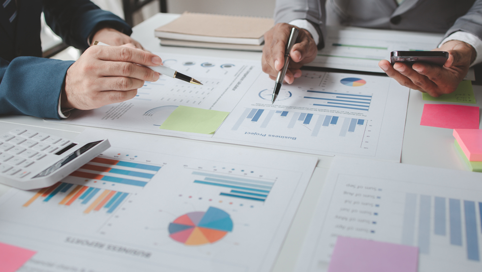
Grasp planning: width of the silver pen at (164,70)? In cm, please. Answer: about 0.9 centimetres
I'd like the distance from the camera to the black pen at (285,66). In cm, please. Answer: about 57.7 centimetres
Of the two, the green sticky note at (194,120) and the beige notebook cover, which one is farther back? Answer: the beige notebook cover
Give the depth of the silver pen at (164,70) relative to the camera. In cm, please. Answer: about 51.8 centimetres
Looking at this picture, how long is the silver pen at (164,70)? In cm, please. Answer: about 13.8 centimetres
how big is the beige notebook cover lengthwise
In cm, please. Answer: about 19.7 centimetres
